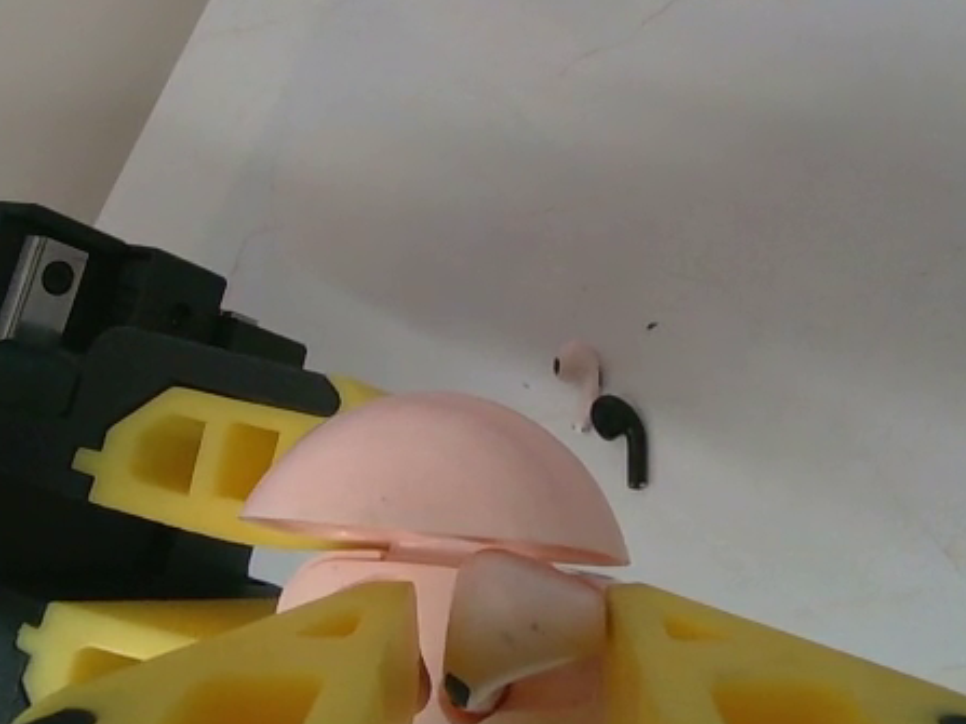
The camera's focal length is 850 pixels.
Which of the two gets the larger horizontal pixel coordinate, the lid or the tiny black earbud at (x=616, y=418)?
the tiny black earbud

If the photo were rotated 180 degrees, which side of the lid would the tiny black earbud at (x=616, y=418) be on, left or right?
left

